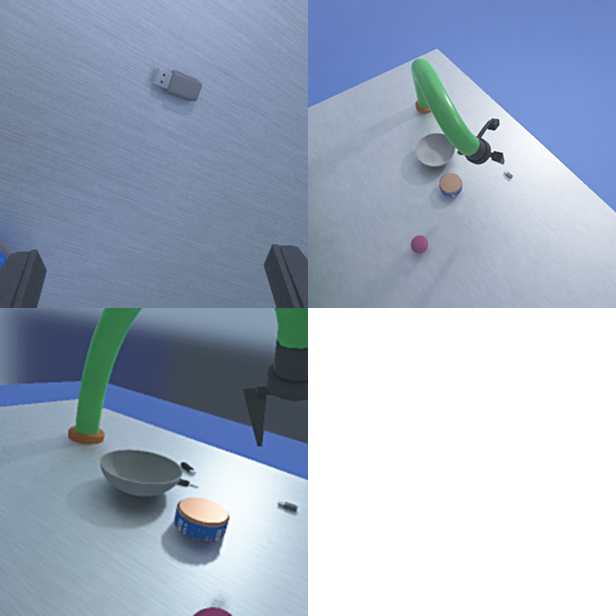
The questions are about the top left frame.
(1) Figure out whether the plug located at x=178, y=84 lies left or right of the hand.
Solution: Right.
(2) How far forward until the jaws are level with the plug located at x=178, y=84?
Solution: 150 millimeters.
